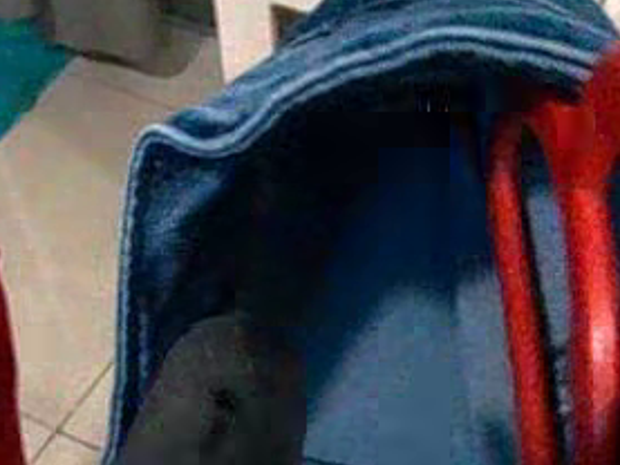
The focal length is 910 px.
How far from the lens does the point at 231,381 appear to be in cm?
7.8

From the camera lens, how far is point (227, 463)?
6.9 centimetres

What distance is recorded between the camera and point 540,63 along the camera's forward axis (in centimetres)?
8.7

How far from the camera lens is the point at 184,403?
0.073 metres

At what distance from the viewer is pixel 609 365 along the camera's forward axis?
0.242ft

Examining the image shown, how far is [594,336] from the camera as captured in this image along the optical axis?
75 millimetres

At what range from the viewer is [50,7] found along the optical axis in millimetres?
1312

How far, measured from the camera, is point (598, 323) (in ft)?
0.246
